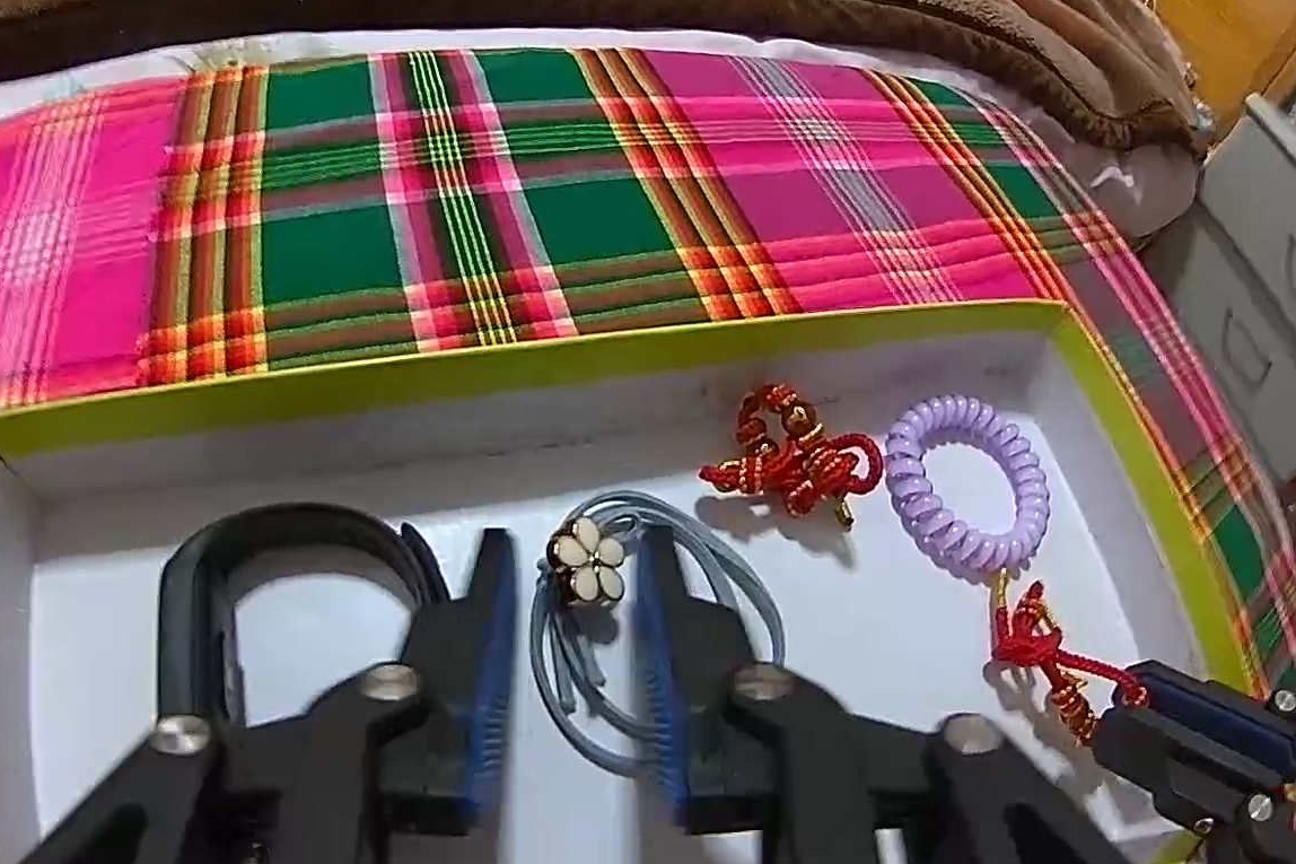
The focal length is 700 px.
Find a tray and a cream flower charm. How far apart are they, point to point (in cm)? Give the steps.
Tray: pixel (64, 507), depth ≈ 11.6 cm
Cream flower charm: pixel (585, 558), depth ≈ 12.1 cm
Gap in the image plane ≈ 10.9 cm
Depth gap = 12.1 - 11.6 = 0.5 cm
Distance = √(gap in the image plane² + depth gap²) = √(10.9² + 0.5²) = 10.9 cm
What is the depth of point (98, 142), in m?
0.183
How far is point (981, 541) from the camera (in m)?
0.146
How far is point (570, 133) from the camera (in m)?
0.217
